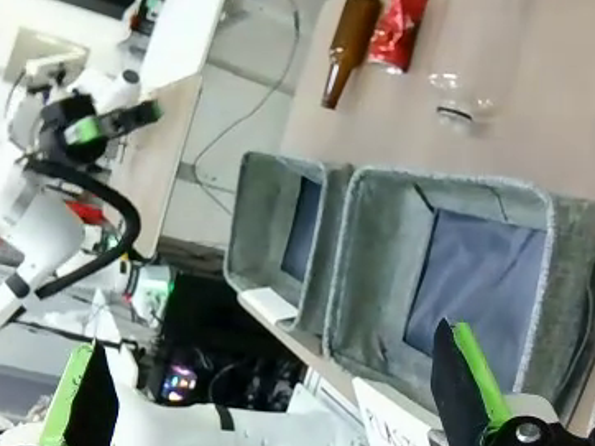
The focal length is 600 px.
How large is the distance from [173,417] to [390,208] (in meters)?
0.491

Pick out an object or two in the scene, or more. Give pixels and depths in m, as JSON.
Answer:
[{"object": "red can", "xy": [398, 25], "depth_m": 0.782}]

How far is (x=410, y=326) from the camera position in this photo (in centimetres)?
66.3

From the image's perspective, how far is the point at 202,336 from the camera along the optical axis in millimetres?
1995

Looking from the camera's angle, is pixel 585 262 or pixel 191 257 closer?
pixel 585 262

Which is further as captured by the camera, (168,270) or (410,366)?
(168,270)

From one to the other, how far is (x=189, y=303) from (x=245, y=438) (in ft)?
3.536

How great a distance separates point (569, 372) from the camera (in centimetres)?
44.1

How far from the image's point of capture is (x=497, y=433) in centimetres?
10.3

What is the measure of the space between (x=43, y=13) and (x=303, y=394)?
17.226ft

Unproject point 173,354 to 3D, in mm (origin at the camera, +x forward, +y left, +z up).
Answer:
(2067, 436, -469)

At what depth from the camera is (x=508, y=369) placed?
529mm

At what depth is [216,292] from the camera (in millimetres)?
1996

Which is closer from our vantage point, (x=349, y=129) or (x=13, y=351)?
(x=349, y=129)

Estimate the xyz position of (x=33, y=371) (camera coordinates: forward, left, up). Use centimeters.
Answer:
(469.7, 223.9, -128.5)

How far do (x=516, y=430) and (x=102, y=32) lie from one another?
594.1 cm

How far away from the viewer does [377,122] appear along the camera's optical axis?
2.784 feet

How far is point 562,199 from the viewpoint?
0.414 meters
